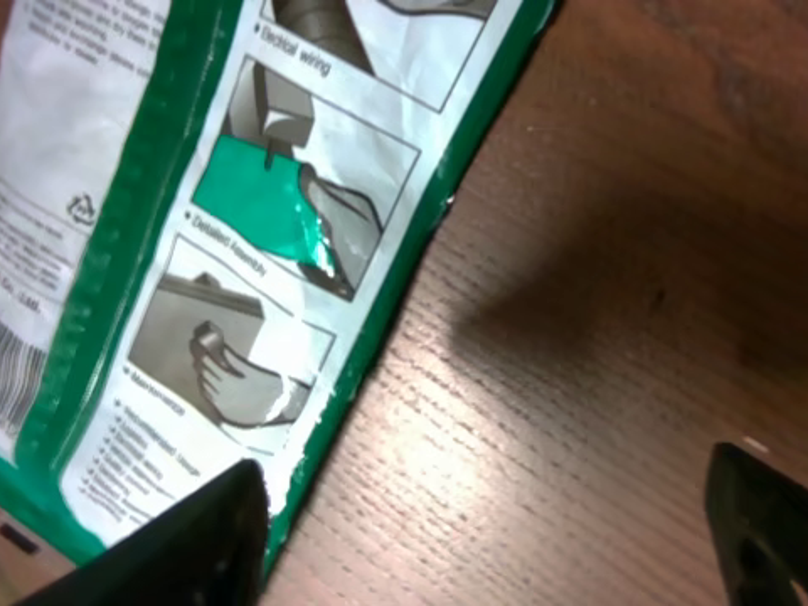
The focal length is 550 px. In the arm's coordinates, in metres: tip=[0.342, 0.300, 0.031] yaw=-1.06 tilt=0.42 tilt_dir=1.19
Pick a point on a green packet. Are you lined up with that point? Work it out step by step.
Green packet: at (234, 137)
Going straight down, the gripper lands at: (519, 427)
Gap right in the image ≈ -0.065 m
Gap up in the image ≈ 0.070 m
Image right, in the arm's axes = (cos(yaw), sin(yaw)) = (cos(-1.06), sin(-1.06)) = (0.489, -0.872)
Image up, in the arm's axes = (-sin(yaw), cos(yaw)) = (0.872, 0.489)
Move = gap right × image right + gap up × image up = -0.065 × (0.489, -0.872) + 0.070 × (0.872, 0.489) = (0.029, 0.091) m
Goal = tip + move = (0.342, 0.300) + (0.029, 0.091) = (0.371, 0.391) m
Length of the move = √(0.029² + 0.091²) = 0.096 m
Lined up (within 0.02 m)? 0.096 ≥ 0.02, so no
